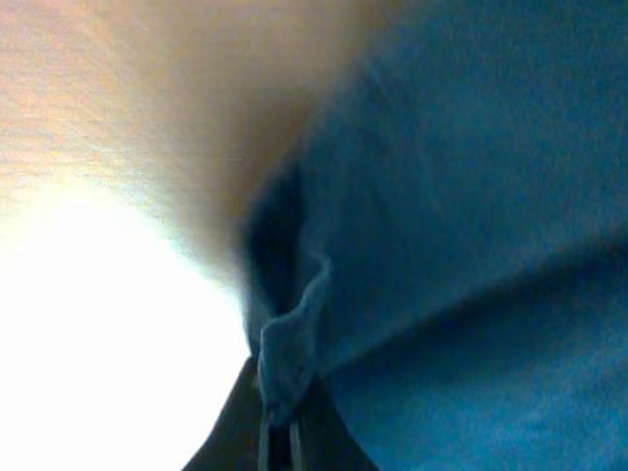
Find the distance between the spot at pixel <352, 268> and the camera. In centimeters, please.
About 14.5 centimeters.
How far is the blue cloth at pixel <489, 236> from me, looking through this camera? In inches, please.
About 6.0 inches.
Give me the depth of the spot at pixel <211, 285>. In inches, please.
About 5.2 inches.
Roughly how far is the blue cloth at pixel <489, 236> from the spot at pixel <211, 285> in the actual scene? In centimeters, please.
About 9.6 centimeters.
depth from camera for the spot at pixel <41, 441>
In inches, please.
About 5.1 inches.
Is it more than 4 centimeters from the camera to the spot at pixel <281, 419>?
Yes.
